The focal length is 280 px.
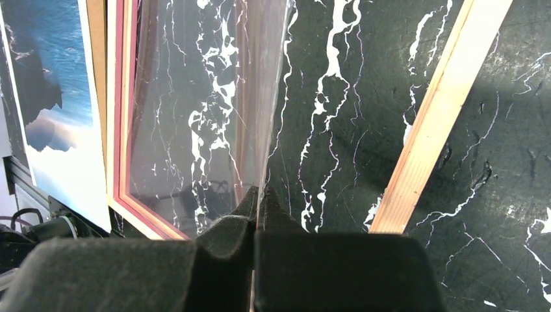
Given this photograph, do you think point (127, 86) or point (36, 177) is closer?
point (127, 86)

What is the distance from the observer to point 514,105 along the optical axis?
149 millimetres

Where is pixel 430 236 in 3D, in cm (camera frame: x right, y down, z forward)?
(10.2, 5.2, 18.5)

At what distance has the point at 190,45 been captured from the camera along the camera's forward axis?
0.871 ft

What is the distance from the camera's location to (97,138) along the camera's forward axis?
0.386m

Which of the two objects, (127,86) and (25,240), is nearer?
(127,86)

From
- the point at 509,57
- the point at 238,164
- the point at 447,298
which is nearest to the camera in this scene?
the point at 509,57

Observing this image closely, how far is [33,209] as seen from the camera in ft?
1.951

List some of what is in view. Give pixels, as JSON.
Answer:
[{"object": "clear pane", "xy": [208, 97]}]

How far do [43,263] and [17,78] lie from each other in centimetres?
66.1

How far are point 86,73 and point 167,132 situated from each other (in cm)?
16.7

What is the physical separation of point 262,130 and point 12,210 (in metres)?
0.764

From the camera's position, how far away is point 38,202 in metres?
0.586

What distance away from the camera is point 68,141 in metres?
0.438

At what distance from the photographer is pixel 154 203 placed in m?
0.350

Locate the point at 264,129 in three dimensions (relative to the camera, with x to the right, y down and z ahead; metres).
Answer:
(-0.009, -0.025, 0.239)

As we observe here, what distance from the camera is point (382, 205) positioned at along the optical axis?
19.9cm

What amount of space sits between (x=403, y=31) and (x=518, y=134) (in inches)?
3.38
